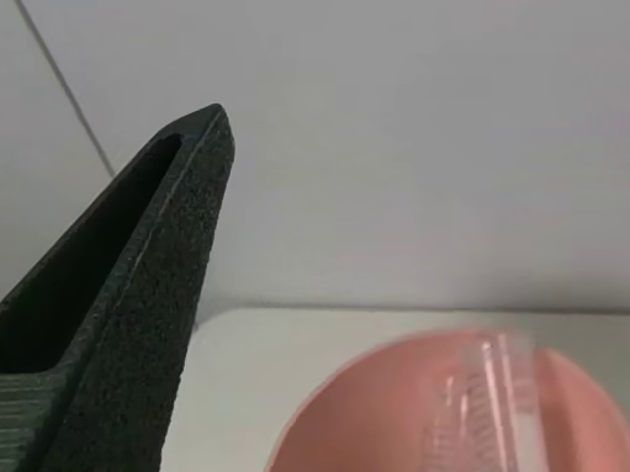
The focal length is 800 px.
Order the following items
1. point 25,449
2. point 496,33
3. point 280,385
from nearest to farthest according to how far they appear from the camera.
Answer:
point 25,449, point 496,33, point 280,385

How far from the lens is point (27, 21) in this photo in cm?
37.1

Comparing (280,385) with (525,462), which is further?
(280,385)

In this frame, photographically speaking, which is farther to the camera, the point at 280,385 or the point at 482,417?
the point at 280,385

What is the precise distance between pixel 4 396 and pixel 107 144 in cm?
35.0

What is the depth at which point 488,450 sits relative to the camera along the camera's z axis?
378 mm

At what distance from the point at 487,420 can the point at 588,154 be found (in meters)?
0.134

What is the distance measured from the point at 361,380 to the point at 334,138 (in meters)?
0.111

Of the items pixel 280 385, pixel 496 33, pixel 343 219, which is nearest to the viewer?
pixel 496 33

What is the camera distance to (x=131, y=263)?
0.093 meters

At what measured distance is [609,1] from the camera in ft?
0.942

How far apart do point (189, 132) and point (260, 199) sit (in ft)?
1.010

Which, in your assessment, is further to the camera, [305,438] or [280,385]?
[280,385]

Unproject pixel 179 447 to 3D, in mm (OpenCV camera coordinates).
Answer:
(-66, 109, 451)

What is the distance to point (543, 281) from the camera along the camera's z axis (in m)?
0.424

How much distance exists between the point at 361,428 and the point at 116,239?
0.956 ft

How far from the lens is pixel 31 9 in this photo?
36.5cm

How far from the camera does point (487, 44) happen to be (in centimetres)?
31.7

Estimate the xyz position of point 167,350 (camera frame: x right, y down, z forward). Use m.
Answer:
(-0.017, 0.013, 0.102)

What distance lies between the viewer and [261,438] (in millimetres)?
440

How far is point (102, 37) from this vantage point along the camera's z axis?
0.367 meters

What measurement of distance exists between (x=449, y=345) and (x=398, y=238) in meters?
0.078

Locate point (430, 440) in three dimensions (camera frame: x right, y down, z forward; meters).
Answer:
(0.056, 0.096, 0.382)
